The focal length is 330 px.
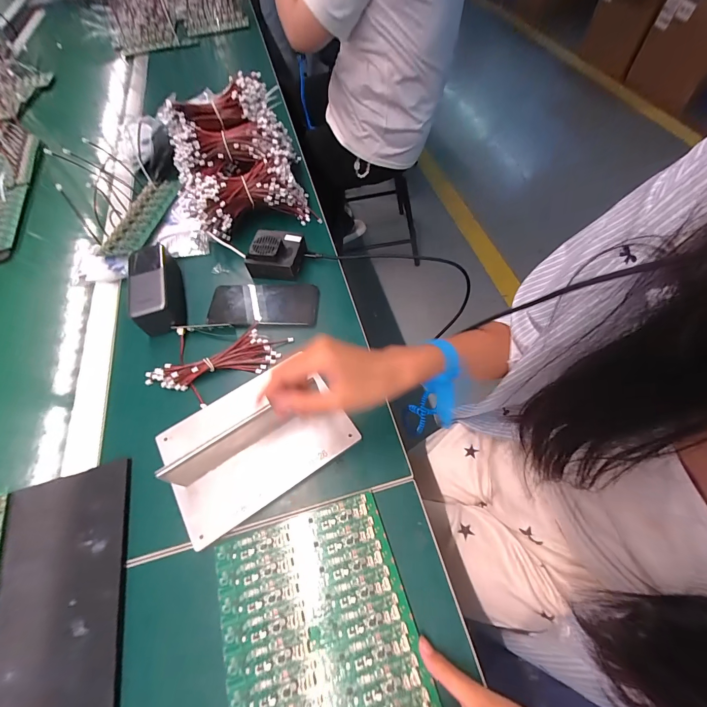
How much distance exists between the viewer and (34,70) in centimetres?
87.3

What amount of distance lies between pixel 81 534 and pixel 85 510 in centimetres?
2.3

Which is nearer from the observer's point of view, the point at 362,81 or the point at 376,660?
the point at 376,660

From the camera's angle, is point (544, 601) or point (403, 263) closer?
point (544, 601)

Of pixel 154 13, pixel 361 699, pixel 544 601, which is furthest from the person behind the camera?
pixel 154 13

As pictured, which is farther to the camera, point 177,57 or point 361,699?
point 177,57

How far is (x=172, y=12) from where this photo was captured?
0.966m

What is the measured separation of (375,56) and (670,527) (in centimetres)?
99.6

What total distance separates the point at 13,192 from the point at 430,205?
4.564ft

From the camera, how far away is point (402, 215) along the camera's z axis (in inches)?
60.75

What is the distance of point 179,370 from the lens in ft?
1.375

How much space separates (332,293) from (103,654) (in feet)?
1.478

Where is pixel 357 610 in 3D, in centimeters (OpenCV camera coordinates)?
(0.3, 23.2, 29.9)

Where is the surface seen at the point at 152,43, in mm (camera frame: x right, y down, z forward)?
(-582, -898, 957)

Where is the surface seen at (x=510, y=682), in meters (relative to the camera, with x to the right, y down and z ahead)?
(0.226, 0.473, 0.476)

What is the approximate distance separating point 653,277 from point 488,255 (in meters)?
1.558

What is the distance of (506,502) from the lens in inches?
16.87

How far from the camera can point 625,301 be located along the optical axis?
23.0 cm

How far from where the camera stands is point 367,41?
2.530 feet

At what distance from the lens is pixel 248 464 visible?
370 mm

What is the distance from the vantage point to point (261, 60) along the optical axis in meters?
1.036

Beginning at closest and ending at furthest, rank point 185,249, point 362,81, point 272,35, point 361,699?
point 361,699 < point 185,249 < point 362,81 < point 272,35

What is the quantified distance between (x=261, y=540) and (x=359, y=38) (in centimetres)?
103.6
